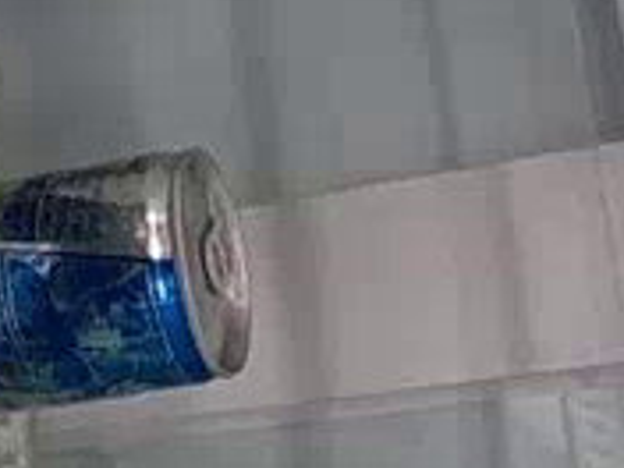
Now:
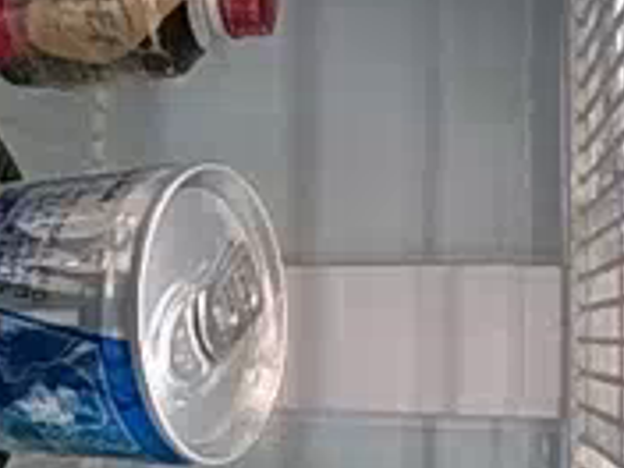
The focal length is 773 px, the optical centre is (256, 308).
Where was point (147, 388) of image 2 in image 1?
moved
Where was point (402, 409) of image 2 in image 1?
[450, 379]
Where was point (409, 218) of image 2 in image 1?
[415, 109]
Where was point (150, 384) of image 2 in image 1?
moved
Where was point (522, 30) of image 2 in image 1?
out of view
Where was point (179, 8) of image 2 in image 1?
out of view
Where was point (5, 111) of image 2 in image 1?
out of view
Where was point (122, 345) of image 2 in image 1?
moved
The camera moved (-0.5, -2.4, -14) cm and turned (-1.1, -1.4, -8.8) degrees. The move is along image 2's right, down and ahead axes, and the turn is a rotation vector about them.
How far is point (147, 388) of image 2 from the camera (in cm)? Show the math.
Same point in image 1: it moved, so can't triangulate
Depth by eye ≈ 12.7 cm
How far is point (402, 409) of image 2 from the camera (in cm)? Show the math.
Same point in image 1: (450, 379)
Lens distortion: small
Without the rotation = (450, 379) rotated by (1.1, 1.4, 8.8) degrees = (458, 395)
Parallax in x = 458 − 402 = 56 px
Pixels from centre = 458 − 256 = 202 px
Depth = (focal length × move right − pixels from centre × move ahead) ÷ parallax = (773 × (-0.5) − 202 × (-14)) ÷ 56 = (-386.5 − (-2828)) ÷ 56 = 2441.5 ÷ 56 = 43.6 cm
